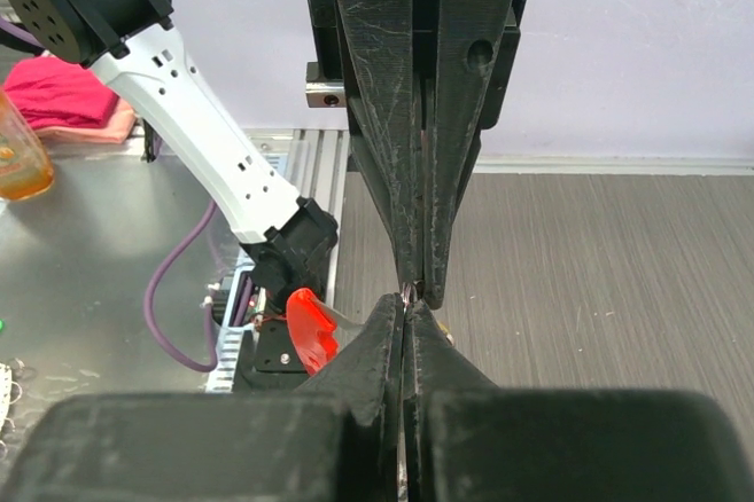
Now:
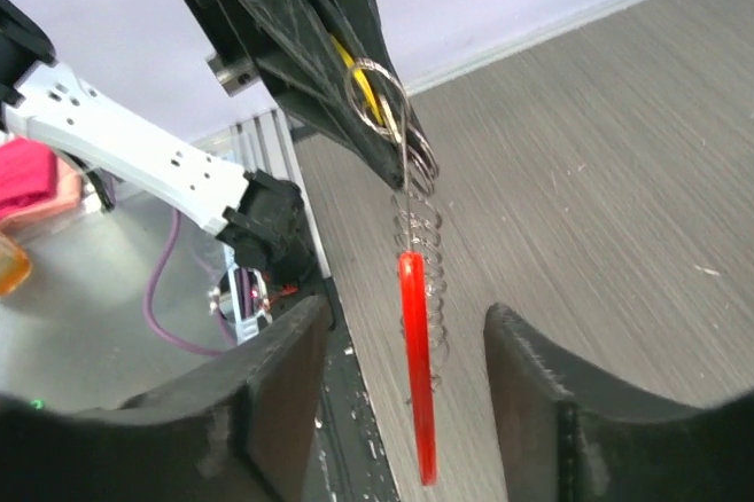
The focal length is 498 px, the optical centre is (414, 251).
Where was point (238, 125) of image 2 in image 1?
[302, 130]
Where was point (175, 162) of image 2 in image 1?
[241, 165]
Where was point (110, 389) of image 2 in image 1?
[74, 338]
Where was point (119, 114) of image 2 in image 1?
[203, 100]
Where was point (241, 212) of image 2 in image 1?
[282, 235]
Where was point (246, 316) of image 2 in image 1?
[234, 324]
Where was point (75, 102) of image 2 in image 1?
[173, 73]
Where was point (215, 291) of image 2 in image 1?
[215, 286]
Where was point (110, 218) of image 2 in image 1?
[147, 168]
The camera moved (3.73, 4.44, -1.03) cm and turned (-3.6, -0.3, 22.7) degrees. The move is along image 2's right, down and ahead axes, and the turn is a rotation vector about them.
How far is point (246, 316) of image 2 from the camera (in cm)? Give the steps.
Same point in image 1: (234, 324)
Lens distortion: small
With the camera's turn undone = (234, 324) rotated by (3.6, 0.3, -22.7) degrees = (274, 355)
Disparity in y = 355 - 316 = 39 px
Pixels from centre = 355 - 251 = 104 px
Depth = (focal length × move down - pixels from centre × move ahead) / disparity = (498 × 4.44 - 104 × (-1.03)) / 39 = (2211.12 - (-107.12)) / 39 = 2318.24 / 39 = 59.4 cm
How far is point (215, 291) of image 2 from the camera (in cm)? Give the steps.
Same point in image 1: (215, 286)
Lens distortion: small
With the camera's turn undone = (215, 286) rotated by (3.6, 0.3, -22.7) degrees = (242, 328)
Disparity in y = 328 - 291 = 37 px
Pixels from centre = 328 - 251 = 77 px
Depth = (focal length × move down - pixels from centre × move ahead) / disparity = (498 × 4.44 - 77 × (-1.03)) / 37 = (2211.12 - (-79.31)) / 37 = 2290.43 / 37 = 61.9 cm
